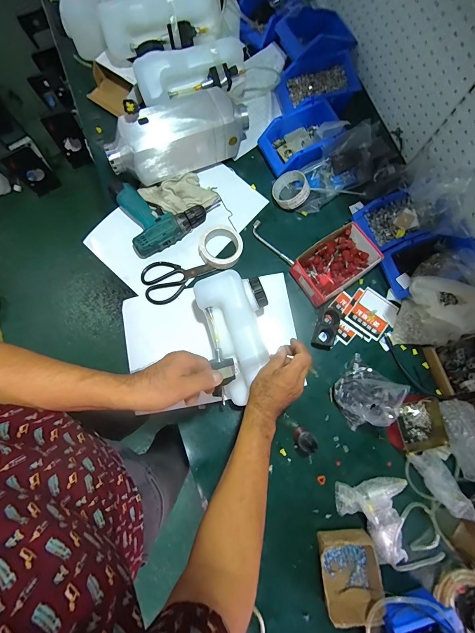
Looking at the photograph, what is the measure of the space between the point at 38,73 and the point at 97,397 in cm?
181.4

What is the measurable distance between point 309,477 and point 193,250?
584mm

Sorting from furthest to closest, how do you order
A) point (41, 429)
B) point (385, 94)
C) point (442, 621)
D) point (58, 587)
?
point (385, 94)
point (442, 621)
point (41, 429)
point (58, 587)

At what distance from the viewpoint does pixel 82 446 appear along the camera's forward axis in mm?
396

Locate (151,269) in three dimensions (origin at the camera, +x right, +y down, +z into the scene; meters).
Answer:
(-0.205, -0.112, 0.705)

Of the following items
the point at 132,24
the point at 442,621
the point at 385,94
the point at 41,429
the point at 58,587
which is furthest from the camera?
the point at 385,94

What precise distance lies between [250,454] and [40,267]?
60.78 inches

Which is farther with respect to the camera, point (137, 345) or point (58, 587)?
point (137, 345)

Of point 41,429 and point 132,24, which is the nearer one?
point 41,429

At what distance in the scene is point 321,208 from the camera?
75.0 centimetres

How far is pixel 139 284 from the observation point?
70.1 centimetres

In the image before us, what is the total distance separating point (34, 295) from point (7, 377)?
136.9cm

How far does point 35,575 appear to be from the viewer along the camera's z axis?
0.658 ft

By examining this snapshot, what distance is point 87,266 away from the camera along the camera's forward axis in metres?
1.474

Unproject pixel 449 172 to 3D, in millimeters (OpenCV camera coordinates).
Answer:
(461, -315, 641)

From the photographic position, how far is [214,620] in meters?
0.277

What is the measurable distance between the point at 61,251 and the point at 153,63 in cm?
113.6

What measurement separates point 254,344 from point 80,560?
1.252 feet

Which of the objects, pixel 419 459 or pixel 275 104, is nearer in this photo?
pixel 419 459

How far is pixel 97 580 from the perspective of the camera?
0.233 meters

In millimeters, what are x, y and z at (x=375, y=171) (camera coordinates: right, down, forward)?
(350, -368, 746)

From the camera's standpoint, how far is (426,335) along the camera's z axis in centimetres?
63.5

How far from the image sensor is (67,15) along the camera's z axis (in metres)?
0.721
